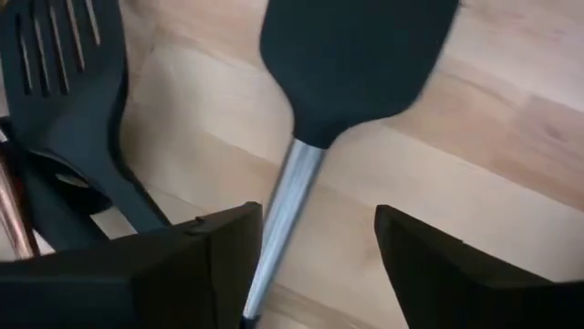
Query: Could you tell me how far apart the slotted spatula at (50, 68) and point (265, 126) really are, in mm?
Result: 99 mm
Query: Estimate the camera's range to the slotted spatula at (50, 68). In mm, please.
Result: 129 mm
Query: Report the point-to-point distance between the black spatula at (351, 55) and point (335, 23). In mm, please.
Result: 15 mm
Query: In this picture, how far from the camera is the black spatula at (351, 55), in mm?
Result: 124 mm
